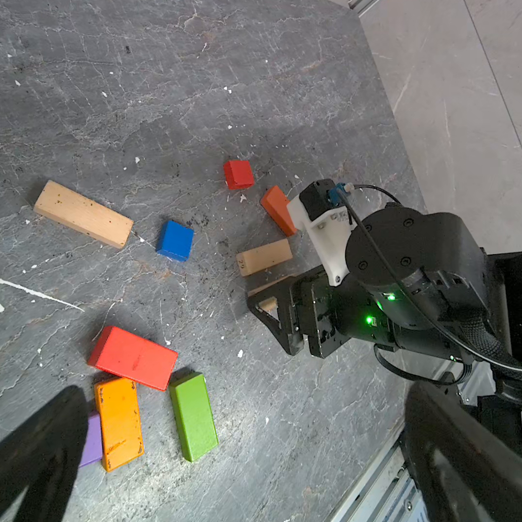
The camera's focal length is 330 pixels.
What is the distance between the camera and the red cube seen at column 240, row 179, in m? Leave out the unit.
0.393
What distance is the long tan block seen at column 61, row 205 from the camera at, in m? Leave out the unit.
0.270
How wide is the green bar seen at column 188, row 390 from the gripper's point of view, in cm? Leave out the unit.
3.2
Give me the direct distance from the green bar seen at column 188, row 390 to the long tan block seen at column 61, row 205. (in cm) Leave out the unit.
18.5
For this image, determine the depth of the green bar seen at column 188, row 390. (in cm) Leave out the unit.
29.4
